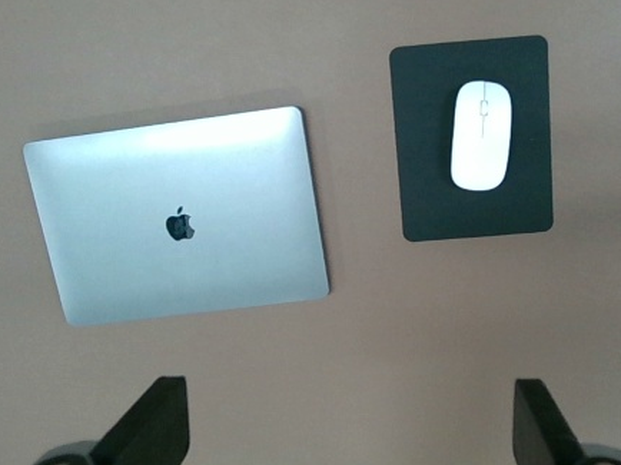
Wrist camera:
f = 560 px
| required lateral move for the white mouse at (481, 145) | right |
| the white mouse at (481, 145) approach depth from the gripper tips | 412 millimetres |
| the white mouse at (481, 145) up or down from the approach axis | up |
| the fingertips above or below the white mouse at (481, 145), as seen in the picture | below |
